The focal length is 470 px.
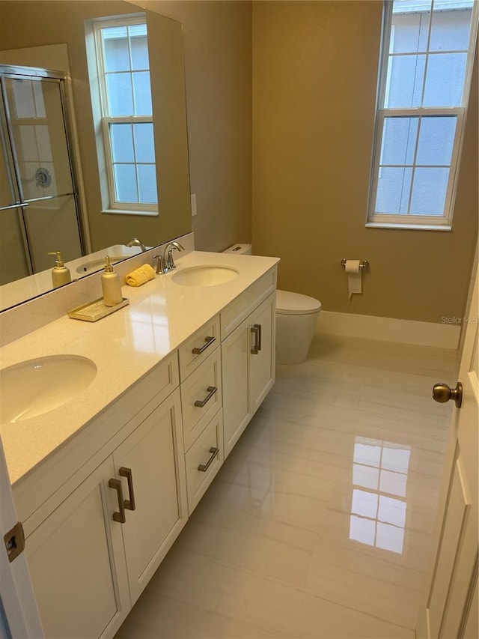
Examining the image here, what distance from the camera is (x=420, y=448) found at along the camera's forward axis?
2402 mm

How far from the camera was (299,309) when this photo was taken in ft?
9.93

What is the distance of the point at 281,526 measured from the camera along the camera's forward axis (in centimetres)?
193

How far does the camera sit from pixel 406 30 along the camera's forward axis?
3.04 metres

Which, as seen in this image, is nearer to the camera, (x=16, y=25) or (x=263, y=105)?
(x=16, y=25)

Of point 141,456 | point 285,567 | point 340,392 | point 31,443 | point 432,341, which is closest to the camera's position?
point 31,443

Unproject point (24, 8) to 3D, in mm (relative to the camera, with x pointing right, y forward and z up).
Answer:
(-675, 1471, 975)

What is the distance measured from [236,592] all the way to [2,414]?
1013 millimetres

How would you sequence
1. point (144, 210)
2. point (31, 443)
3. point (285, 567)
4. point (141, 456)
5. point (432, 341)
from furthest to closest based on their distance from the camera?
point (432, 341) → point (144, 210) → point (285, 567) → point (141, 456) → point (31, 443)

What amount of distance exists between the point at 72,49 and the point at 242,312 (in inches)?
47.2

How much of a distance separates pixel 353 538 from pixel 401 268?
2.15 metres

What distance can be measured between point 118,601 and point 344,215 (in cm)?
287

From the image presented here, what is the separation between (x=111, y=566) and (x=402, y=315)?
2872 millimetres

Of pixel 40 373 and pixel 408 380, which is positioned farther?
pixel 408 380

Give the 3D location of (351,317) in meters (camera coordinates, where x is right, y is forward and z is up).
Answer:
(0.89, 3.72, 0.02)

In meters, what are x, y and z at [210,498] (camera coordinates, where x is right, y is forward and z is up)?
(-0.13, 2.08, -0.80)

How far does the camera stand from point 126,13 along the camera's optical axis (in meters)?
1.97

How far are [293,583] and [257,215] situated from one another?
2688mm

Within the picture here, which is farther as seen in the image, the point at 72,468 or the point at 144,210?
the point at 144,210

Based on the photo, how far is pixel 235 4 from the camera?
2934mm

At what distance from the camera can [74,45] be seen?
1.69 meters

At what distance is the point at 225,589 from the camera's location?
167 cm

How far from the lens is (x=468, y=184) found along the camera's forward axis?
308 cm
